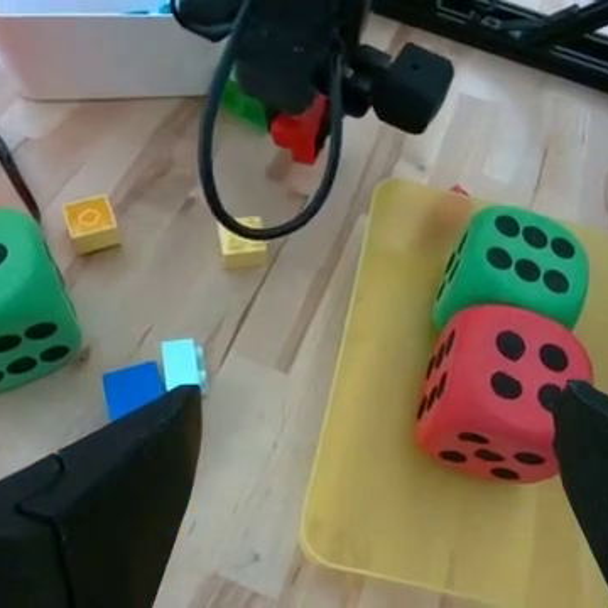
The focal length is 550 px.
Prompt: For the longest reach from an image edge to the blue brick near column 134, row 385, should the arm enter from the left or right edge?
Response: right

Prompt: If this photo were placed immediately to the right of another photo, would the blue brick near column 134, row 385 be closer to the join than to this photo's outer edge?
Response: yes

